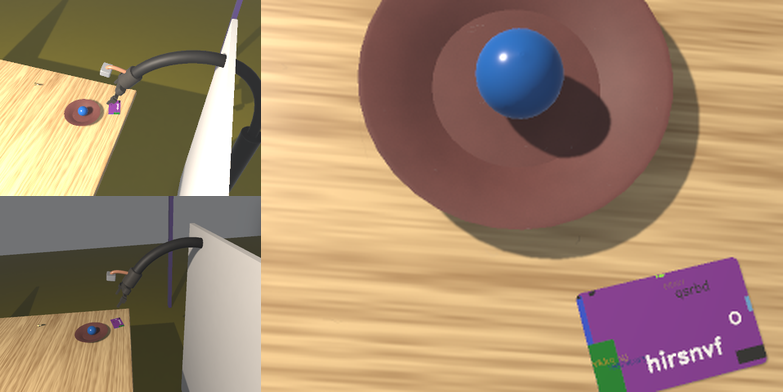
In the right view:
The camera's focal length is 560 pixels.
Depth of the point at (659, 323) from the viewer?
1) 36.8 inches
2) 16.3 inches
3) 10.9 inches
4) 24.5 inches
3
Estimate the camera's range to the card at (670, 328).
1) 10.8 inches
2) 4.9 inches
1
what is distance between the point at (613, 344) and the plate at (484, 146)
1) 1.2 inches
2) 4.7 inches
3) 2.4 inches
2
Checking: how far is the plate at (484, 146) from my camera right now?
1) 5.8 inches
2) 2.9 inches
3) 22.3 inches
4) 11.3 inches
4
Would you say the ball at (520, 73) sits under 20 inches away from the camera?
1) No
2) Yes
2
